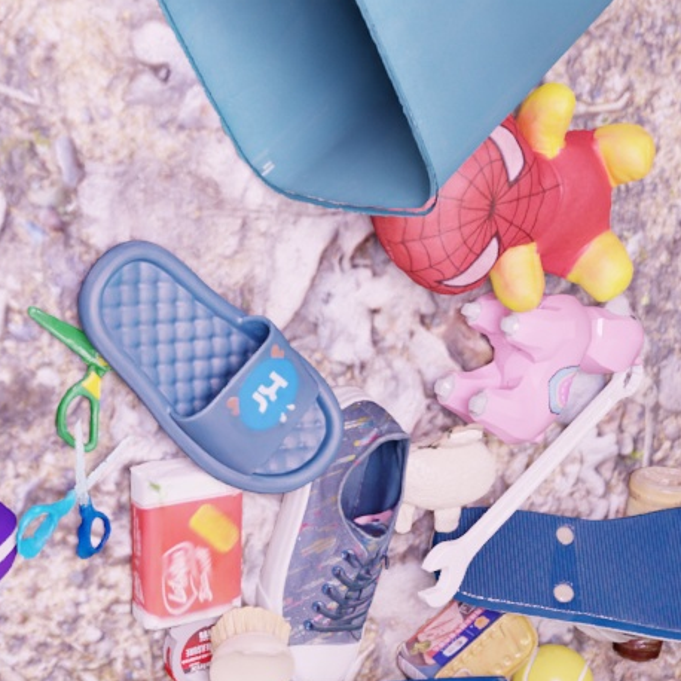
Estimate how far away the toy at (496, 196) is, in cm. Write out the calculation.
Opposite edges: (372, 225), (654, 144)
Real span across the line of sight: about 19.6 cm
Span in pixels = sqrt((654 - 372)^2 + (225 - 144)^2) = 293 px
Focal length: about 1360 px
Distance = focal length * real span / span in pixels = 1360 * 19.6 / 293 = 91.0 cm
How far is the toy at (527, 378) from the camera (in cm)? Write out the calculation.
Opposite edges: (435, 395), (642, 329)
Real span across the line of sight: about 16.0 cm
Span in pixels = sqrt((642 - 435)^2 + (395 - 329)^2) = 217 px
Distance = focal length * real span / span in pixels = 1360 * 16.0 / 217 = 100.3 cm
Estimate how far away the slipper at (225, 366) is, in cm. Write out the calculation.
Opposite edges: (107, 250), (314, 480)
Real span across the line of sight: about 19.8 cm
Span in pixels = sqrt((314 - 107)^2 + (480 - 250)^2) = 309 px
Distance = focal length * real span / span in pixels = 1360 * 19.8 / 309 = 87.1 cm
